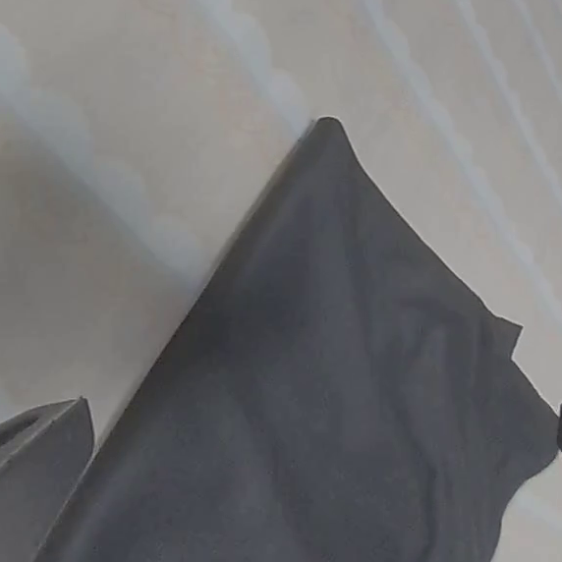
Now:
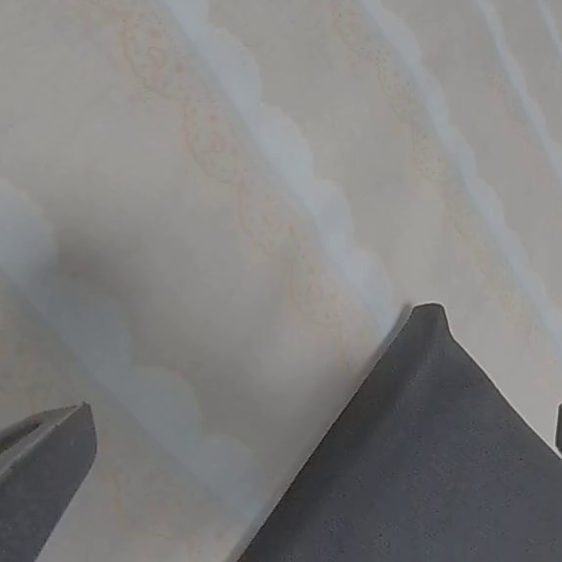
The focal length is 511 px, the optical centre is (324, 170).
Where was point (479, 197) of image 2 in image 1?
[386, 34]
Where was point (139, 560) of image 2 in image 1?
[107, 314]
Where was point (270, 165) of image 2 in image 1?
[197, 0]
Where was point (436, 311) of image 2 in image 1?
[333, 124]
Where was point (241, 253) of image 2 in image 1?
[176, 70]
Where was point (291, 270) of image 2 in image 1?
[217, 84]
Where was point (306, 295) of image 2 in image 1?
[231, 104]
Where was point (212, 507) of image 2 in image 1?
[163, 272]
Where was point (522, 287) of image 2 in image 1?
[427, 114]
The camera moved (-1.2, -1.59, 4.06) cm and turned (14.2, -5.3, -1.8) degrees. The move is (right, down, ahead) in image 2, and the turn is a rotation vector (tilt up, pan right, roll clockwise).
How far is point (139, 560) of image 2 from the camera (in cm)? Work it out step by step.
Match in image 1: (107, 314)
Lens distortion: too large to triangulate
Depth by eye ≈ 10.6 cm
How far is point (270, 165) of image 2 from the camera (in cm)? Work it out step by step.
Match in image 1: (197, 0)
Lens distortion: too large to triangulate
Depth by eye ≈ 15.6 cm
